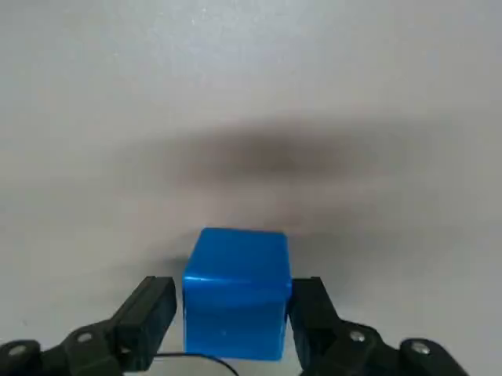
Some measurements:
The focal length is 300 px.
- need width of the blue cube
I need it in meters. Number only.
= 0.048
